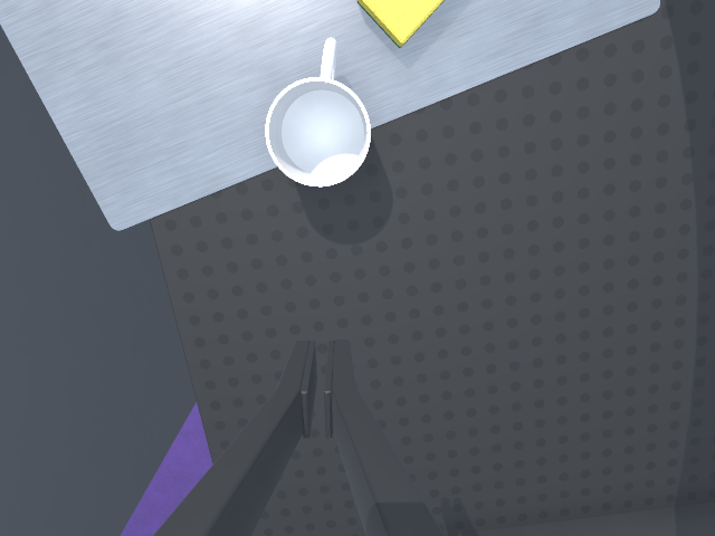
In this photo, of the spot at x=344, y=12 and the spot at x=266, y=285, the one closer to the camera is the spot at x=344, y=12.
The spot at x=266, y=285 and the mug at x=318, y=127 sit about 17.8 cm from each other.
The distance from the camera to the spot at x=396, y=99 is 47.3 cm.
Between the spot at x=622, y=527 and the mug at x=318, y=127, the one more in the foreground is the mug at x=318, y=127.
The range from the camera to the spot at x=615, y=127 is 48.5 cm.
